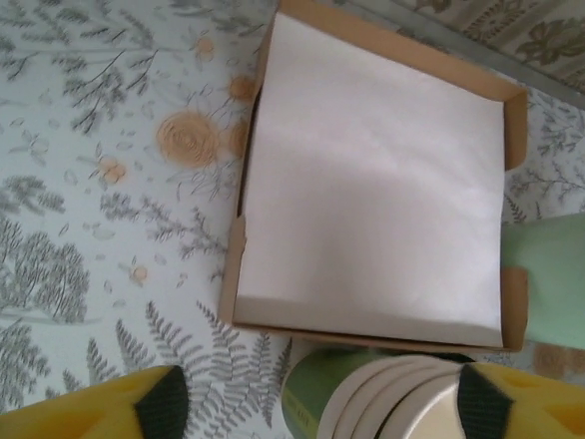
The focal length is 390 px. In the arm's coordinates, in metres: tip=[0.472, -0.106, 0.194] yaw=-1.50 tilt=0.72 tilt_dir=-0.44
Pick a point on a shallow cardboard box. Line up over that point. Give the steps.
Shallow cardboard box: at (329, 20)
Spot straight below the gripper: (214, 333)
Gap right in the image ≈ 0.061 m
Gap up in the image ≈ 0.206 m
Image right, in the arm's axes = (cos(yaw), sin(yaw)) = (cos(-1.50), sin(-1.50)) = (0.071, -0.997)
Image up, in the arm's axes = (-sin(yaw), cos(yaw)) = (0.997, 0.071)
Move = gap right × image right + gap up × image up = 0.061 × (0.071, -0.997) + 0.206 × (0.997, 0.071) = (0.210, -0.046) m
New position = tip + move = (0.472, -0.106) + (0.210, -0.046) = (0.682, -0.152) m
Distance to move = √(0.210² + (-0.046)²) = 0.215 m
Lined up before the move (within 0.02 m)? 0.215 ≥ 0.02, so no
